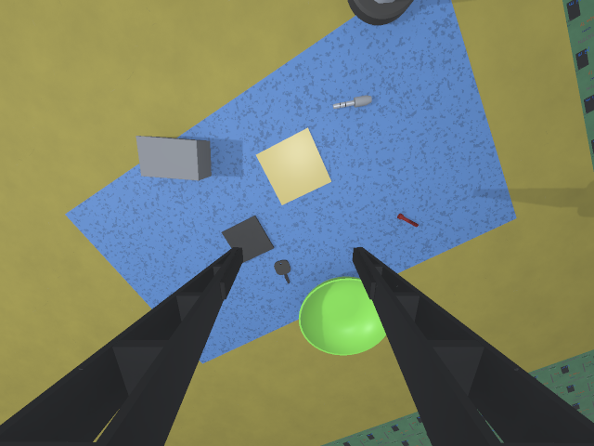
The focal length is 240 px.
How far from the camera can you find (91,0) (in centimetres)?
30.6

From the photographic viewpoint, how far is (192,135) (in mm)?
355

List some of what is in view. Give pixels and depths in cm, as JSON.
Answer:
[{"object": "block", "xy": [174, 158], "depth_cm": 31.7}, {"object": "bowl", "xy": [341, 318], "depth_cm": 45.4}, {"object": "key", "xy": [282, 268], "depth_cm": 42.2}, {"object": "bolt", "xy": [406, 220], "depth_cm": 38.6}, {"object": "plug", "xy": [355, 102], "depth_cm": 33.0}, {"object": "tile", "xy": [294, 166], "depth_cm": 36.6}]

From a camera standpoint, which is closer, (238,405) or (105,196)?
(105,196)

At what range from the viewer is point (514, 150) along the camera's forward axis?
0.357 m

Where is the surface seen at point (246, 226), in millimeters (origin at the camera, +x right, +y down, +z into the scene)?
(-84, 5, 395)

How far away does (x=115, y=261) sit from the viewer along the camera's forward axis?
1.396 feet

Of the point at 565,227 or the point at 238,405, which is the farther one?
the point at 238,405

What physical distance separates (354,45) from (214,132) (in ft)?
0.742

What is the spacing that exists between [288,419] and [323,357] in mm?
206

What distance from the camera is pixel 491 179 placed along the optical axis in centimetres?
37.1

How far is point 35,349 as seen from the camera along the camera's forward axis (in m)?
0.496

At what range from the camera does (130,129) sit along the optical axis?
0.355 meters

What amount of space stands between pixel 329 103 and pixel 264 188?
0.158 m

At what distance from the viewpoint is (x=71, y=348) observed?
19.45 inches

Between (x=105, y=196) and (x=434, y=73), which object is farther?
(x=105, y=196)

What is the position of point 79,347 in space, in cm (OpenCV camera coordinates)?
(-45.3, 26.0, 49.3)

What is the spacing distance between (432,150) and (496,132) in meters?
0.093
